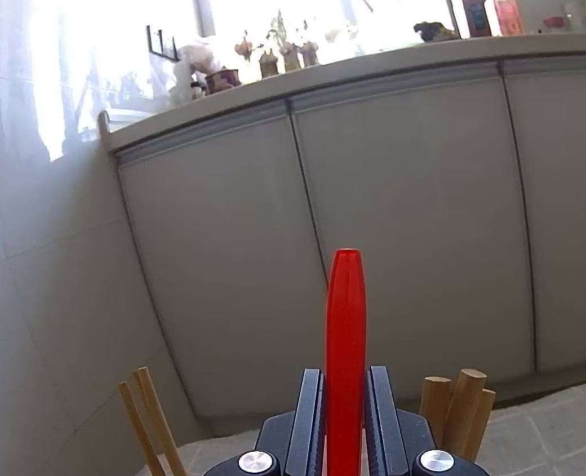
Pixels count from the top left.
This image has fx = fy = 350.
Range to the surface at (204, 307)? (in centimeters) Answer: 85.6 cm
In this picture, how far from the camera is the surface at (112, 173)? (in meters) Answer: 0.804 m
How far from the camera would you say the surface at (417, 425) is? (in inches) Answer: 3.4 in
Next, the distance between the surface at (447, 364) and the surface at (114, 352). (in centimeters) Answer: 69.9 cm
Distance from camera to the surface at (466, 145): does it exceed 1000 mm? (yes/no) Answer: no
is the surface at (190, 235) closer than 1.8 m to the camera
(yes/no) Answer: yes
